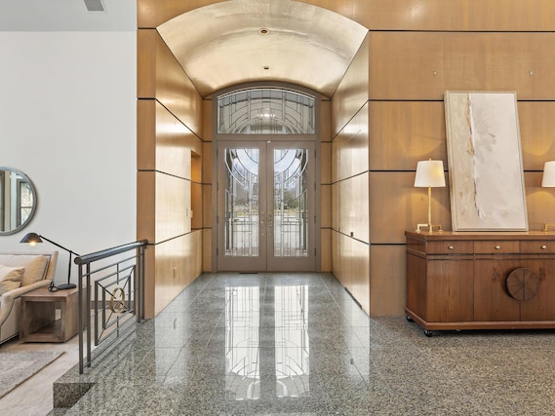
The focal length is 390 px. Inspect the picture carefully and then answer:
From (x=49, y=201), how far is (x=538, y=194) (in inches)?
233

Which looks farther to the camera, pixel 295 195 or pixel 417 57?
pixel 295 195

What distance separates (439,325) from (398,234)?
110 cm

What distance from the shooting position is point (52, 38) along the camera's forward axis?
491cm

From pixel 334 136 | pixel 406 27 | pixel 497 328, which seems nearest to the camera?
pixel 497 328

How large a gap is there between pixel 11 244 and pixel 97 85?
7.68ft

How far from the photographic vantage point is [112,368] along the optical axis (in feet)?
9.77

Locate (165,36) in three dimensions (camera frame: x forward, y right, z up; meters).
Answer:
(4.75, -1.38, 2.11)

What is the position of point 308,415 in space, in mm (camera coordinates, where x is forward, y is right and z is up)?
(2358, 189, -1261)

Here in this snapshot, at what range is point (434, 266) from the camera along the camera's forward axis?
12.6ft

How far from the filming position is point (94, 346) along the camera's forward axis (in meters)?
3.57

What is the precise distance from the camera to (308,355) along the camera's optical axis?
3.29 m

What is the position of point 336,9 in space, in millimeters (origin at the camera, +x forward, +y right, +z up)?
(4596, 691, 2351)

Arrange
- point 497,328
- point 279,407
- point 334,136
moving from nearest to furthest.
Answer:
point 279,407 → point 497,328 → point 334,136

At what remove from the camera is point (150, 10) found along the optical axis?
14.8ft

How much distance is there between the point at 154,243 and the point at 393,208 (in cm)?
278

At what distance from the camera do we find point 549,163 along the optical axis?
4280 millimetres

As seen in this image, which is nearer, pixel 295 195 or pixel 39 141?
pixel 39 141

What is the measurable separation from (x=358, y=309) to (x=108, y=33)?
15.3 feet

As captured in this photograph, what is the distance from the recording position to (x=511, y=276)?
3.80 m

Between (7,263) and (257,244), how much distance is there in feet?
13.5

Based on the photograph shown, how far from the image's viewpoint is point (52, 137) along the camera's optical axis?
193 inches

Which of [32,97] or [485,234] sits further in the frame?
[32,97]
